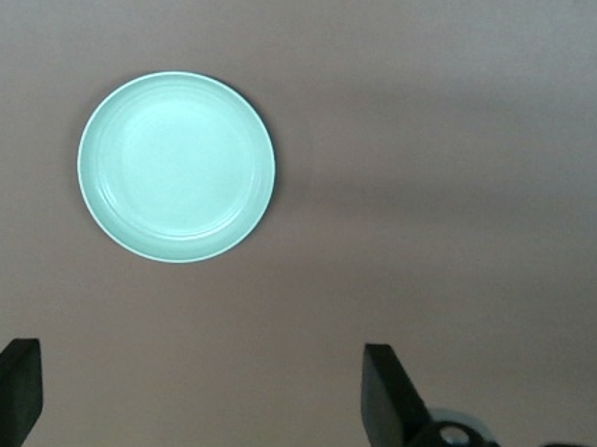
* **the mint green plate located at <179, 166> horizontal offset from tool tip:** left 2.0 in
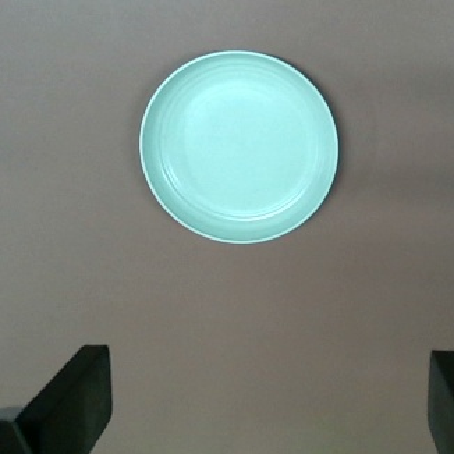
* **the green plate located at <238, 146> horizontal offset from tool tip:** left 2.3 in
